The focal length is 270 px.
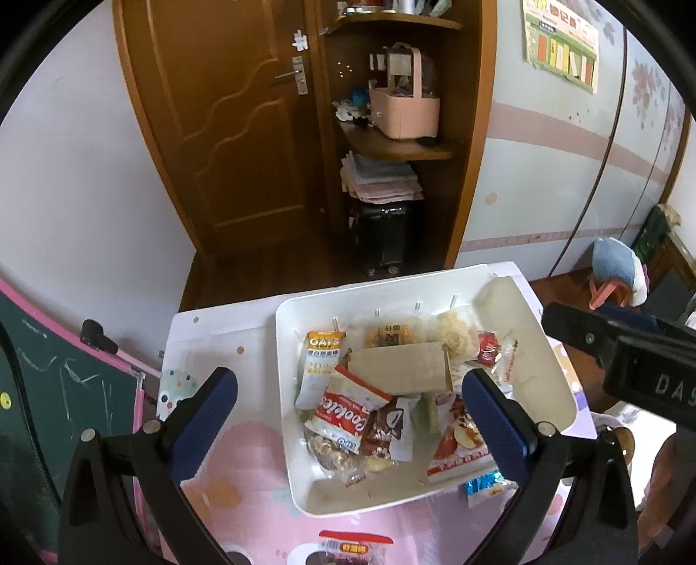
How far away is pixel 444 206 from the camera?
2.810ft

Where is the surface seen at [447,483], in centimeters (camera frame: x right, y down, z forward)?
(9.3, 17.4, 18.9)

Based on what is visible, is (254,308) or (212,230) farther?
(212,230)

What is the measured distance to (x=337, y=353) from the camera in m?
0.33

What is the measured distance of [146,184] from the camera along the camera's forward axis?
3.057 ft

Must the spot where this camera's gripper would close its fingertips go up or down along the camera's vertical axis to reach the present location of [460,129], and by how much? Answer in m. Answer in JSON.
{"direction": "up", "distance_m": 0.510}

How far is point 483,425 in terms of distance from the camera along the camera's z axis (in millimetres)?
84

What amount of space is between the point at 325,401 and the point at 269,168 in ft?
4.10

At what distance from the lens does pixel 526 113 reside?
1.709ft

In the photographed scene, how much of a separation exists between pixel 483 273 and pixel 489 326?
3.32 inches

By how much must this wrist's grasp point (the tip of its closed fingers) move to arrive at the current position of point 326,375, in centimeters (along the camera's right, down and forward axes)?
(-2.3, 5.9, 17.2)

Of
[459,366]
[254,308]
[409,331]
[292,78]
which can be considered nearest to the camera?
[459,366]

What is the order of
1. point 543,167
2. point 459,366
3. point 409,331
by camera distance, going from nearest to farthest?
1. point 459,366
2. point 409,331
3. point 543,167

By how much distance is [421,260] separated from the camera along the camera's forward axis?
1.18 m

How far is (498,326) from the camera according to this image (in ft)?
1.14

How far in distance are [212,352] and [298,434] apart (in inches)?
8.30

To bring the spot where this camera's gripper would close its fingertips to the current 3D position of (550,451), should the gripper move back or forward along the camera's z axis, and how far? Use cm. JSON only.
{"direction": "back", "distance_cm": 8.1}

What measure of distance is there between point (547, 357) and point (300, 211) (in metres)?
1.39

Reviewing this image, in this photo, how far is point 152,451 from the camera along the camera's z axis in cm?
5.1

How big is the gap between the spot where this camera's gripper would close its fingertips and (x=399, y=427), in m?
0.17

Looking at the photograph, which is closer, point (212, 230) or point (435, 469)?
point (435, 469)

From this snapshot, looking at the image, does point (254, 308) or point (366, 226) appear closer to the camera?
point (254, 308)

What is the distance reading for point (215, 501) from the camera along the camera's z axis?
0.24 m

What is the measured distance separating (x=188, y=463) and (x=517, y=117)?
932 mm

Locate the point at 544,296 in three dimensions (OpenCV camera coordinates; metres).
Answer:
(1.104, 0.008, 1.189)

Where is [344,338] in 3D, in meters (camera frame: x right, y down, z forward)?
(-0.003, 0.060, 0.364)

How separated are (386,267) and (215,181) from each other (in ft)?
3.27
